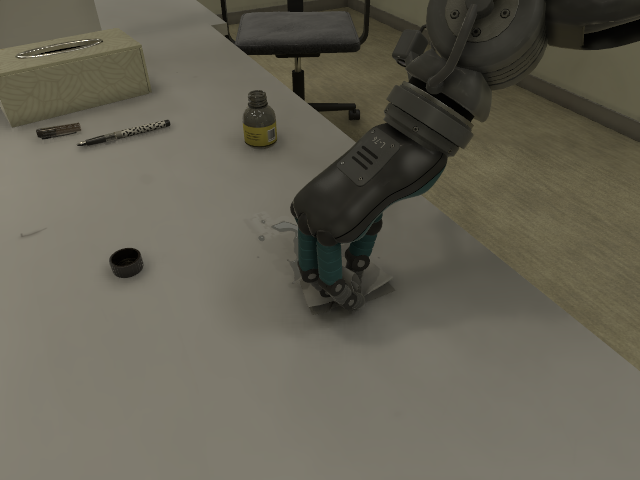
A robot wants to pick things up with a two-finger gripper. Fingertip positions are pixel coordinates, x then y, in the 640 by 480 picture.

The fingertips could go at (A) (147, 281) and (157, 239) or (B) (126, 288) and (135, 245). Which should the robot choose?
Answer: B

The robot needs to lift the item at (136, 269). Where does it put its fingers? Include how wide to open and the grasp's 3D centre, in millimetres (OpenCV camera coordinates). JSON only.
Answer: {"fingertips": [[99, 274], [155, 258]], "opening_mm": 50, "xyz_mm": [-176, 24, 468]}

